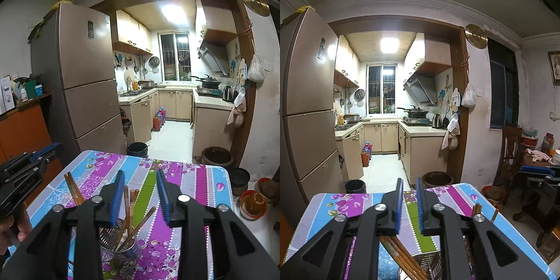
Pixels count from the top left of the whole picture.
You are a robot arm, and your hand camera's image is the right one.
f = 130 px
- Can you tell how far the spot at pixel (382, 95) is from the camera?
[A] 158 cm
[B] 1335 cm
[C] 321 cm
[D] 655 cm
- [C]
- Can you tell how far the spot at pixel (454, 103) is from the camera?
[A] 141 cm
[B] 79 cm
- [A]
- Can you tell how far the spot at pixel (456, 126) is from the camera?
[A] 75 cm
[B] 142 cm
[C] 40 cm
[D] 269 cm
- [B]
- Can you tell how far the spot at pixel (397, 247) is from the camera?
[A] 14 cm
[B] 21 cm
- [A]
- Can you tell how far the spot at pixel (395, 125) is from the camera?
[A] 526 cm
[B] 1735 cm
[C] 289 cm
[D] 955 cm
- [C]
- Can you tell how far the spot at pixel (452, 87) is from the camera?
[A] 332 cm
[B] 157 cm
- [B]
